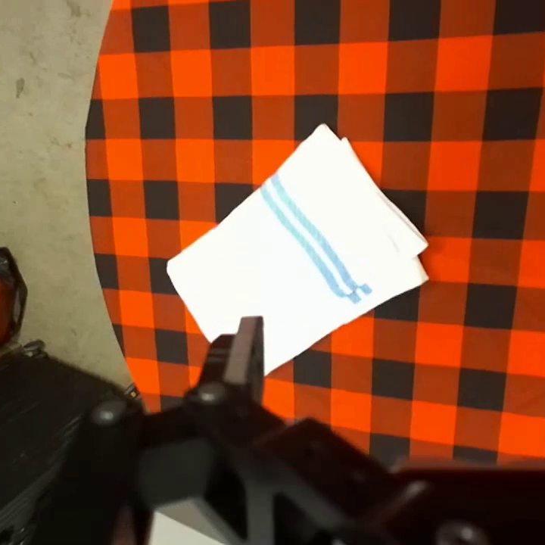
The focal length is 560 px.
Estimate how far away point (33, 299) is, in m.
1.642
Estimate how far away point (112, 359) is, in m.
1.603
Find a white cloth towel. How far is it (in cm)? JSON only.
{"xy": [306, 258], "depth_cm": 52.1}
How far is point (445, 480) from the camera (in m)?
0.093
